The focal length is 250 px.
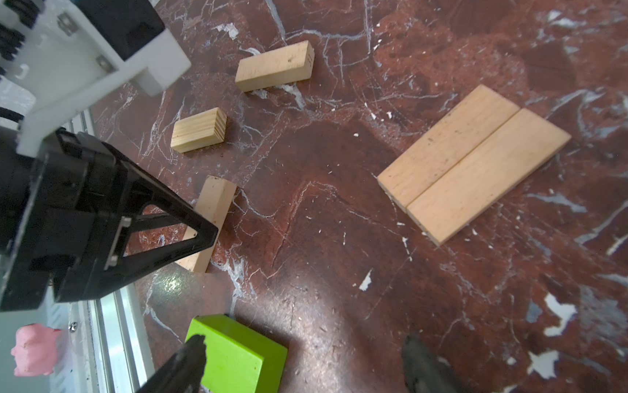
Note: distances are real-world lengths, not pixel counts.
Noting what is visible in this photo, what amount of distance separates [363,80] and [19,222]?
216 millimetres

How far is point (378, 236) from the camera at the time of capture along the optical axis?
0.518 feet

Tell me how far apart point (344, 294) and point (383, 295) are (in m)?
0.024

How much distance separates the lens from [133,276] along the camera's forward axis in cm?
13.5

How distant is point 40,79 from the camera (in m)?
0.100

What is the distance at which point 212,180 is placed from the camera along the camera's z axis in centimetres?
21.2

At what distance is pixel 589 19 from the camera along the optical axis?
150mm

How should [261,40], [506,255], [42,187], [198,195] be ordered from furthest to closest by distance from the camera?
[261,40]
[198,195]
[506,255]
[42,187]

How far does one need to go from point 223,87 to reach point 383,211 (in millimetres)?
216

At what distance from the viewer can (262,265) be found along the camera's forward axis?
184 mm

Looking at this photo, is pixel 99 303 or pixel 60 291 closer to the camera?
pixel 60 291

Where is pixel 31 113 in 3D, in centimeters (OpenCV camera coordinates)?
(-12.3, -3.4, 10.2)

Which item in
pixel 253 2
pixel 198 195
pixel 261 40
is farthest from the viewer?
pixel 253 2

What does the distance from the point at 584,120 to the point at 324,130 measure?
0.145 m

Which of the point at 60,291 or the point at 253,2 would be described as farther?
the point at 253,2

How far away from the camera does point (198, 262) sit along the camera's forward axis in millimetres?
195

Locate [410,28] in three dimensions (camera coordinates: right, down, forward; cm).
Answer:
(7.2, -11.9, 19.5)

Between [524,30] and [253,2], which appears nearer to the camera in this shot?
[524,30]

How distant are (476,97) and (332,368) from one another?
0.168 m

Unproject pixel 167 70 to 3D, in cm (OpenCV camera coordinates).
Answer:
(-7.8, -6.3, 13.0)

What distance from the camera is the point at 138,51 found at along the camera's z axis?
0.118m

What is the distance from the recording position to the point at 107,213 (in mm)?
116

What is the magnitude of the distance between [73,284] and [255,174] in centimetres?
13.4
